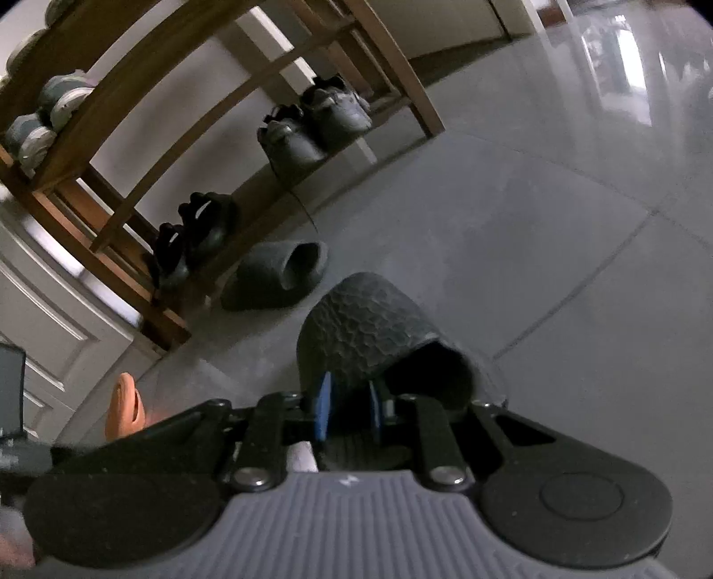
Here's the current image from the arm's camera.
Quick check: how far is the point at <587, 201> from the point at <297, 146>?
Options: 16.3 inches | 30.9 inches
16.3 inches
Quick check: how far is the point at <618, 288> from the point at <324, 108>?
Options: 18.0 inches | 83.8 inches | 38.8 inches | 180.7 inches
18.0 inches
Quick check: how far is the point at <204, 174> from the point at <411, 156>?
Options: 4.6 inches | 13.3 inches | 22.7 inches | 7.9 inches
22.7 inches
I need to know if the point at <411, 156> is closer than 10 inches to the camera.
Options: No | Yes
No
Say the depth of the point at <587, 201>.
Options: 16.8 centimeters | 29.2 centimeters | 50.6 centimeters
29.2 centimeters
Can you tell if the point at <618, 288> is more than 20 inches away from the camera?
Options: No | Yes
No
